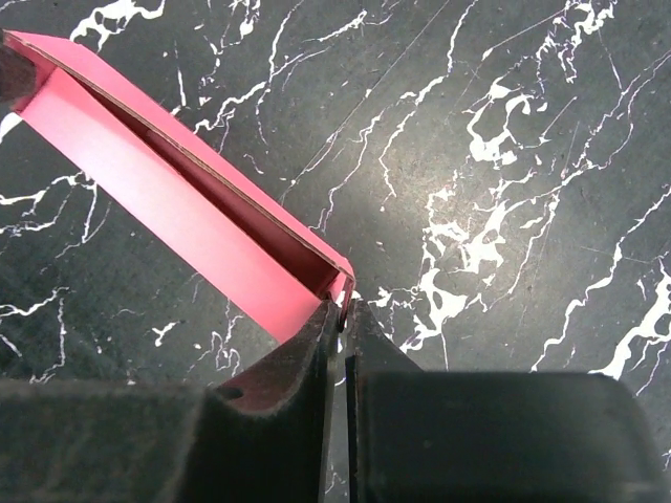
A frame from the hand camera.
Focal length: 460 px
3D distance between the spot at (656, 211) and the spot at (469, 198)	0.099 m
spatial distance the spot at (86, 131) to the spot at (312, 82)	0.112 m
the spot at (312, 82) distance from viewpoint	0.231 m
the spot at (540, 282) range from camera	0.233 m
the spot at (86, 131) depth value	0.159 m
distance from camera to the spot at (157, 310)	0.246 m
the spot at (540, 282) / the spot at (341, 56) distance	0.156 m
